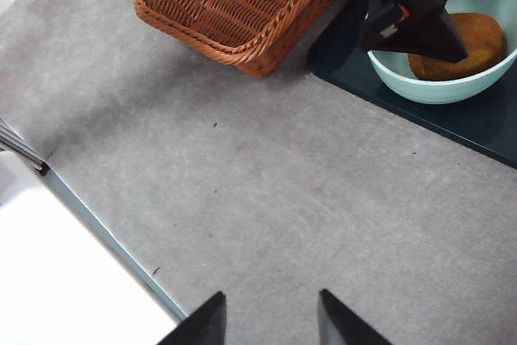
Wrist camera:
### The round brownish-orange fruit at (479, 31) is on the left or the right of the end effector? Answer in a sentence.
Relative to the gripper, the round brownish-orange fruit at (479, 31) is on the right.

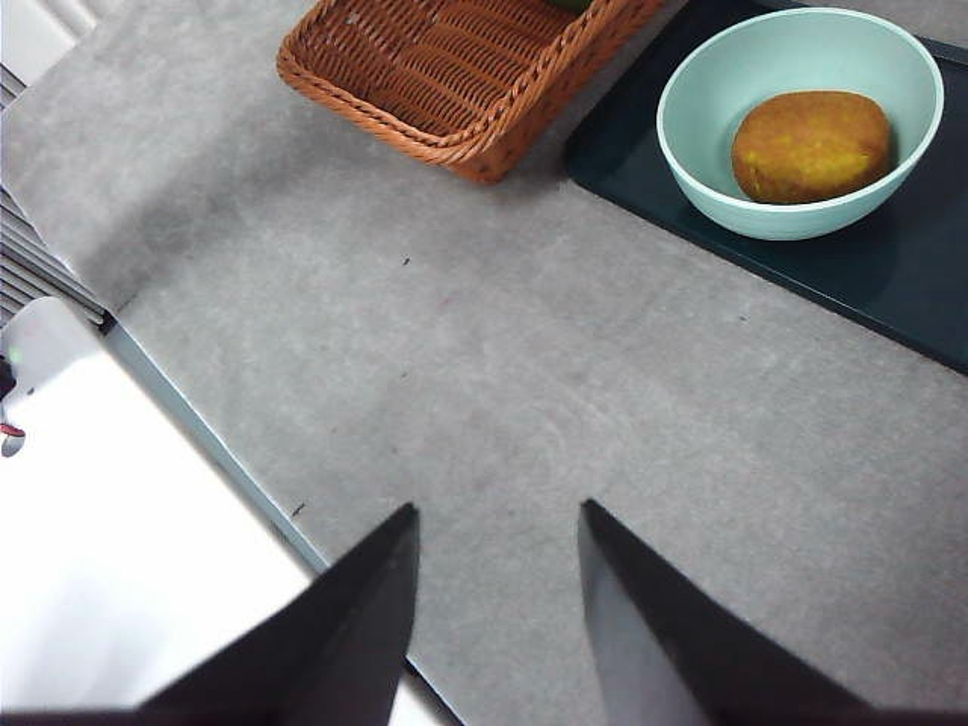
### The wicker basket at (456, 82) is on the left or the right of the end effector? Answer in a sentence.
Relative to the gripper, the wicker basket at (456, 82) is on the left.

